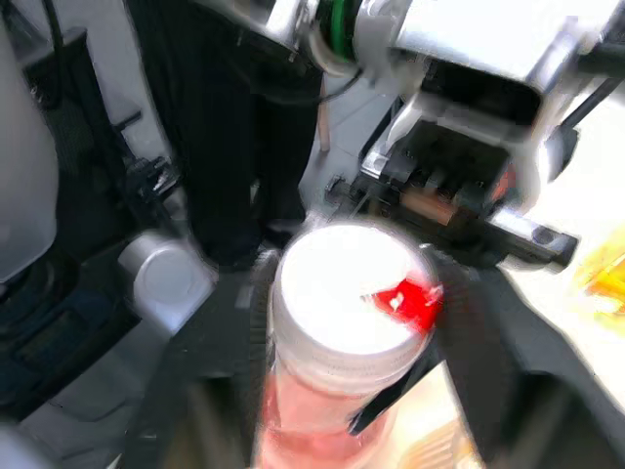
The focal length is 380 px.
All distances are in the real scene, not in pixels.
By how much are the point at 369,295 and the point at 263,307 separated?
0.078 ft

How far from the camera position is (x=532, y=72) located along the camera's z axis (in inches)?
3.73

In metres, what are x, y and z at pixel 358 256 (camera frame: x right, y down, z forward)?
(0.012, 0.006, 0.093)

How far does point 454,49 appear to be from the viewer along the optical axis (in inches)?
4.14

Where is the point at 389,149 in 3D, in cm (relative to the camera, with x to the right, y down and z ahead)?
(2.6, -2.8, 12.9)

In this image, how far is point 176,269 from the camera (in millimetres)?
437

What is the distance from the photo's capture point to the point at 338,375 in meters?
0.08

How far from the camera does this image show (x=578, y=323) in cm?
30.2

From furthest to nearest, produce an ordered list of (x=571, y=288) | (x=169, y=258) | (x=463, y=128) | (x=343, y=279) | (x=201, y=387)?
(x=169, y=258), (x=571, y=288), (x=463, y=128), (x=343, y=279), (x=201, y=387)

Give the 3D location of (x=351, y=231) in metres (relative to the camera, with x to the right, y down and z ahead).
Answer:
(0.010, 0.000, 0.098)

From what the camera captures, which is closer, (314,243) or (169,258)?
(314,243)

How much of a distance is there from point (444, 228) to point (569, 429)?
2.74 inches

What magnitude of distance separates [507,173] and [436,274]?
1.90 inches

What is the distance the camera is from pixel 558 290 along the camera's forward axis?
0.32 m

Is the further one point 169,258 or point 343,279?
point 169,258

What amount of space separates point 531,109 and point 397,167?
1.63 inches

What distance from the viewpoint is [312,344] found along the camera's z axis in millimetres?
79

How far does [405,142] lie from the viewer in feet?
0.42

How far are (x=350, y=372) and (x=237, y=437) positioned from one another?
0.03 metres

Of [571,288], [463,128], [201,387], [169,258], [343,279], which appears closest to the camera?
[201,387]

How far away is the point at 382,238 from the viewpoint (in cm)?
9.7

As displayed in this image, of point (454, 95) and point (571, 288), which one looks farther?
point (571, 288)
